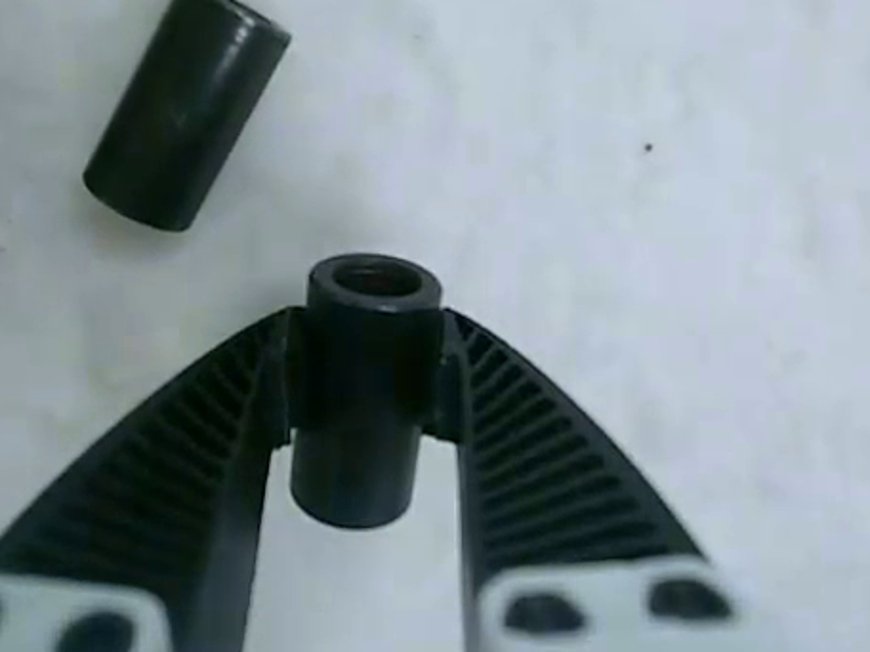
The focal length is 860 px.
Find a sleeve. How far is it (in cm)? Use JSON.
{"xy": [359, 431], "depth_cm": 11.9}
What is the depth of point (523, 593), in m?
0.076
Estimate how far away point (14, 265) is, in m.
0.143
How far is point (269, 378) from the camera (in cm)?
11.3
